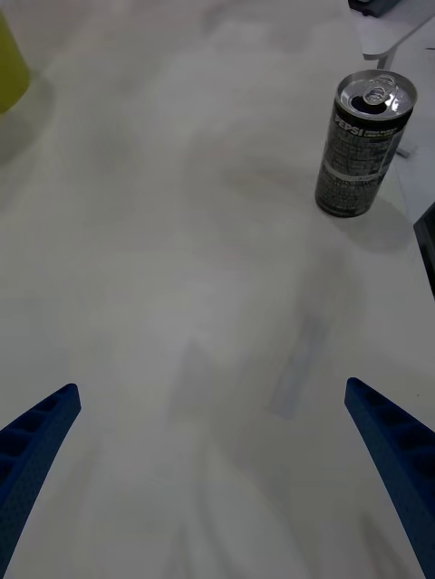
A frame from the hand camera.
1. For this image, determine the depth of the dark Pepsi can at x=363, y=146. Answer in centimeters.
Its depth is about 24.6 centimeters.
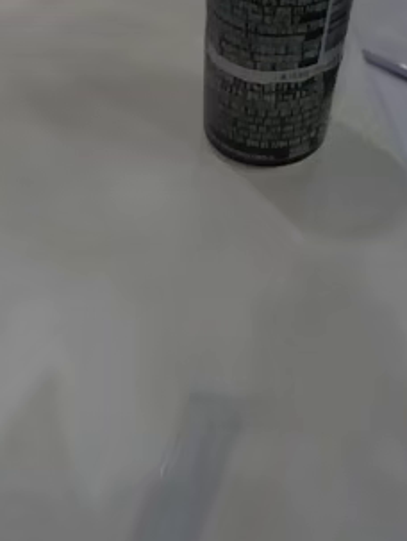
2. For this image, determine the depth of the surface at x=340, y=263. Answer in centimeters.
Its depth is about 26.2 centimeters.
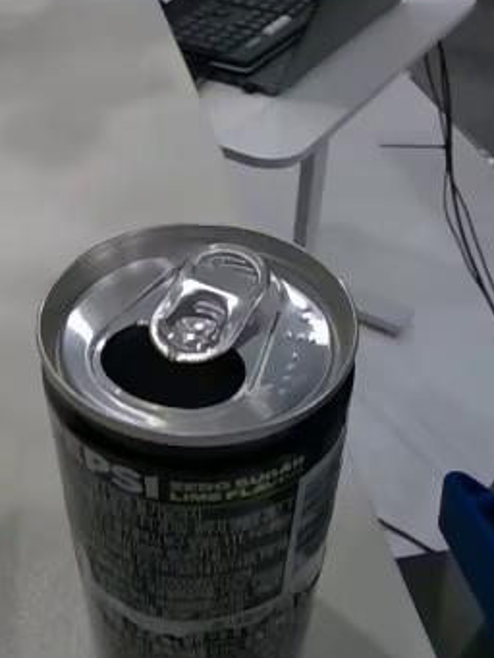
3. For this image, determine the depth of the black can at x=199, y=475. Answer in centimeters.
Its depth is about 11.1 centimeters.
